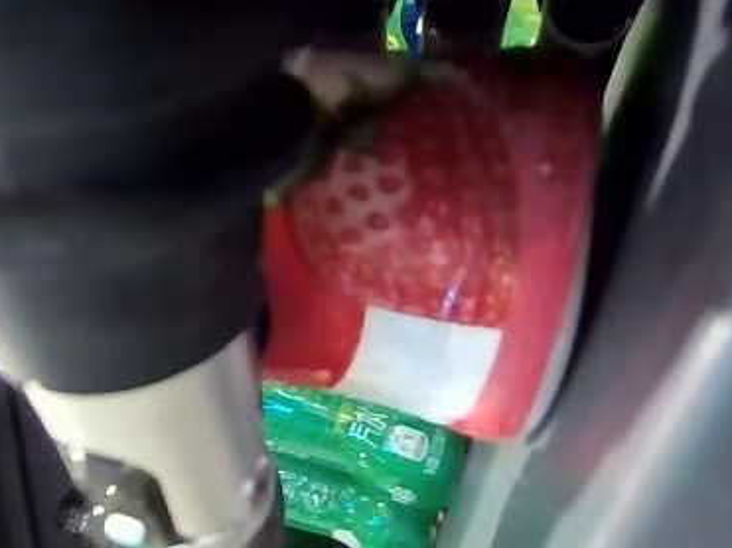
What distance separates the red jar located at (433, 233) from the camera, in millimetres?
Approximately 87 mm
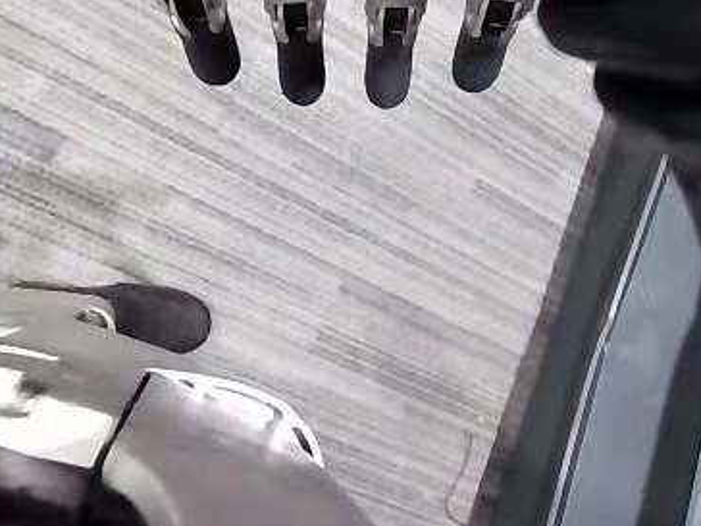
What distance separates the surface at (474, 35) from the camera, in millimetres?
Approximately 144 mm
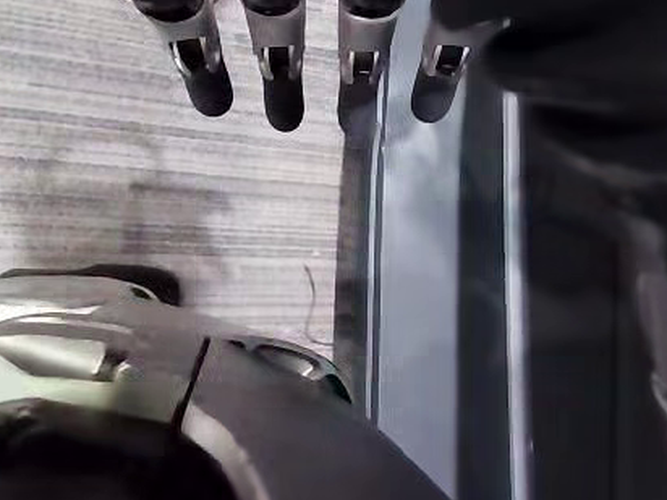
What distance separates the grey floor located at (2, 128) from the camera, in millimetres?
Approximately 502 mm
